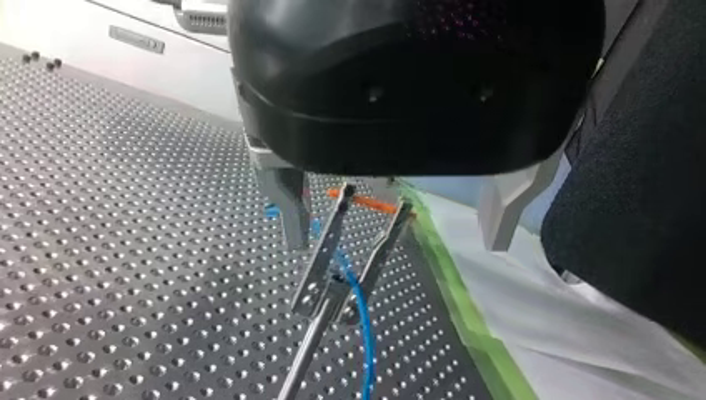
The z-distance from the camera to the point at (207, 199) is 52.6 centimetres.
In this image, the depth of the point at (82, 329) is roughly 30.6 centimetres.
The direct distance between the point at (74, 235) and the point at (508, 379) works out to 37.2 centimetres.
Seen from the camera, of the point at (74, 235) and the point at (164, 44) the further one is the point at (164, 44).
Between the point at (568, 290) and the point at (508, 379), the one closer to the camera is the point at (508, 379).
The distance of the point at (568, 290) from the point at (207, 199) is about 56.5 centimetres.
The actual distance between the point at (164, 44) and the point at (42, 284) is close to 98.9 centimetres.
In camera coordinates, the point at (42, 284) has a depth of 32.8 centimetres.
